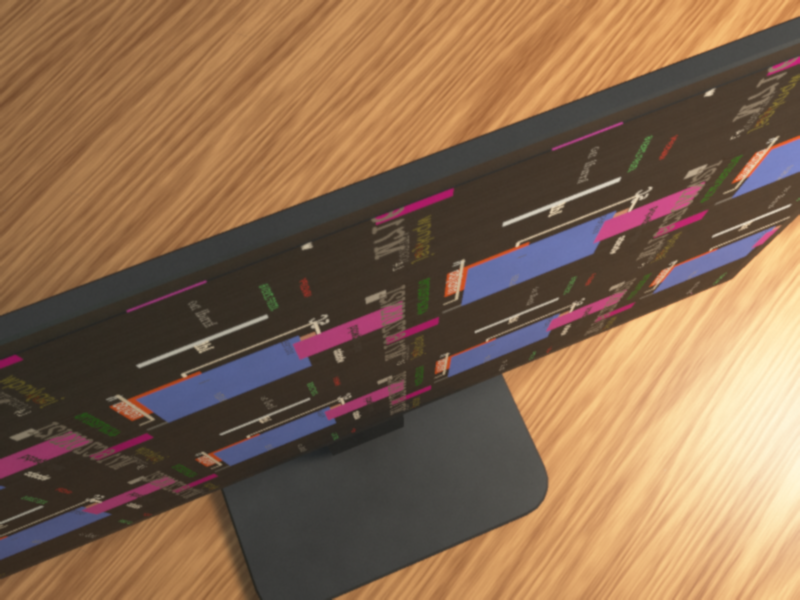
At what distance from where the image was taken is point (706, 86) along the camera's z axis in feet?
0.824

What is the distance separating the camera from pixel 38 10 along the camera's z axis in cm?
75.6

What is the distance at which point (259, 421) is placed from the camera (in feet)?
1.314

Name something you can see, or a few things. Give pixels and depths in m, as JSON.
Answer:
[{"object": "monitor", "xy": [389, 330], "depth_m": 0.349}]

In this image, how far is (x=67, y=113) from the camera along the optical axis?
72.3 centimetres

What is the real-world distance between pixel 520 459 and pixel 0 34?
0.567 metres

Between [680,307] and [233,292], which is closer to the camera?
[233,292]

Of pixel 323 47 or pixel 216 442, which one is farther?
pixel 323 47

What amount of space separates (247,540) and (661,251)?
35.6 cm

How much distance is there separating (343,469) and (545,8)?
0.431 meters

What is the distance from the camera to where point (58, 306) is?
0.225 m

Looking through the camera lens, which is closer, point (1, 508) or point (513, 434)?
point (1, 508)

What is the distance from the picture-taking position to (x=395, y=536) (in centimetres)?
60.2

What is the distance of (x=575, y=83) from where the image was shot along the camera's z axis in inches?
28.65

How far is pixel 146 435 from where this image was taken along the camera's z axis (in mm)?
348

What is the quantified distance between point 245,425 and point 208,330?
137 millimetres

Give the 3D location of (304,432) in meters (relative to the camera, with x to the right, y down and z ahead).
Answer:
(-0.051, 0.071, 0.461)

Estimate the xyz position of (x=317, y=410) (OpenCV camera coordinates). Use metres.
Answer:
(-0.041, 0.054, 0.427)
